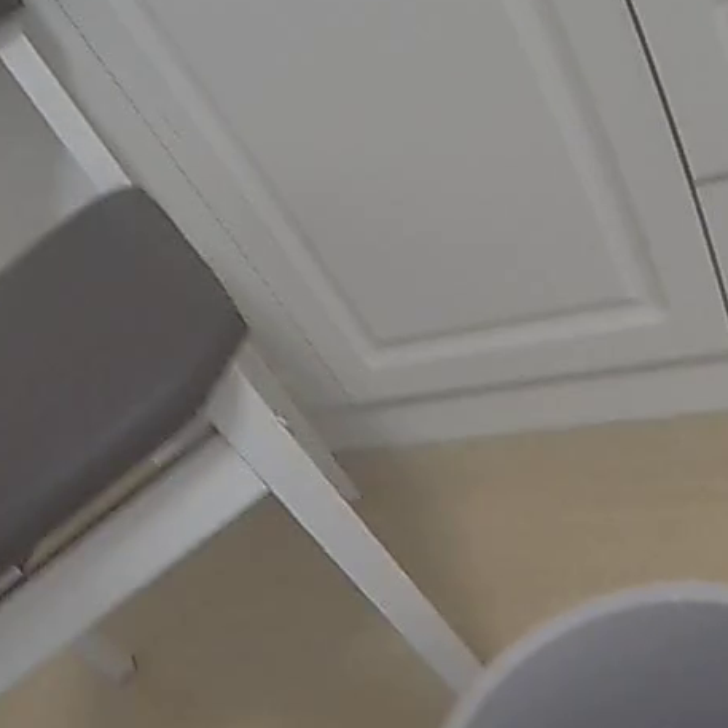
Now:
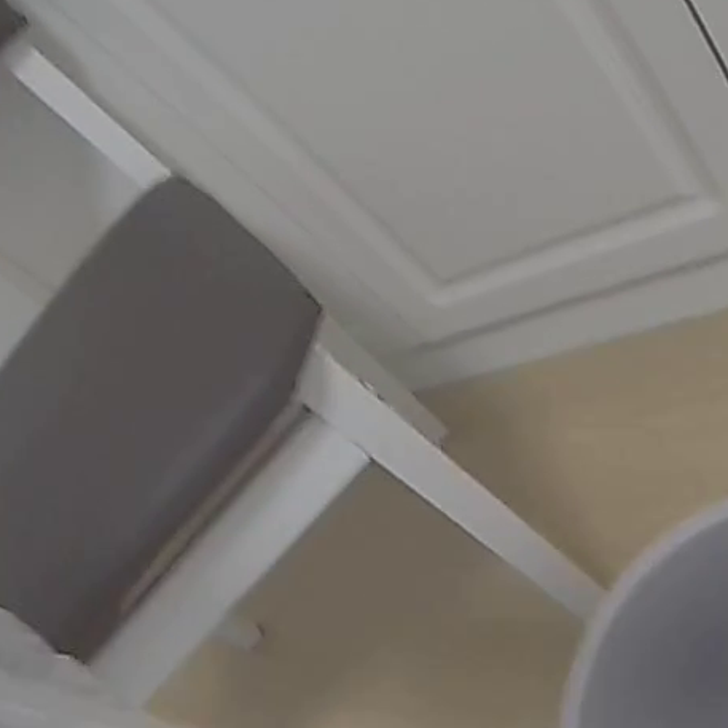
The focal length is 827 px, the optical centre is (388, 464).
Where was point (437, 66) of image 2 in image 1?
[412, 127]
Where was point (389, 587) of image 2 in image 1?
[273, 638]
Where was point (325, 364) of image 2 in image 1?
[240, 385]
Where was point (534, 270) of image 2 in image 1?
[471, 347]
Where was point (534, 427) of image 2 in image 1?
[445, 503]
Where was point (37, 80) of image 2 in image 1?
[19, 64]
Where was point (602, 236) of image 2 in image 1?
[543, 325]
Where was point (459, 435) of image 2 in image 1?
[370, 498]
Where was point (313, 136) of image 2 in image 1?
[278, 174]
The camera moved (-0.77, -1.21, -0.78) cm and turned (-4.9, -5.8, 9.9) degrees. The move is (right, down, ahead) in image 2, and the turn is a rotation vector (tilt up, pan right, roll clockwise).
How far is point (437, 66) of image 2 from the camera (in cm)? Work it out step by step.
Match in image 1: (412, 127)
Lens distortion: too large to triangulate
Depth ≈ 58.0 cm
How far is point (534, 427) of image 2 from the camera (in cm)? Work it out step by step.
Match in image 1: (445, 503)
Lens distortion: small
Without the rotation = (445, 503) rotated by (4.9, 5.8, -9.9) degrees = (529, 415)
Parallax in y = 415 - 427 = -12 px
Pixels from centre = 415 - 464 = -49 px
Depth = (focal length * move down - pixels from centre * move ahead) / parallax = (827 * (-1.21) - (-49) * (-0.78)) / (-12) = (-1000.67 - 38.22) / (-12) = -1038.89 / (-12) = 86.6 cm
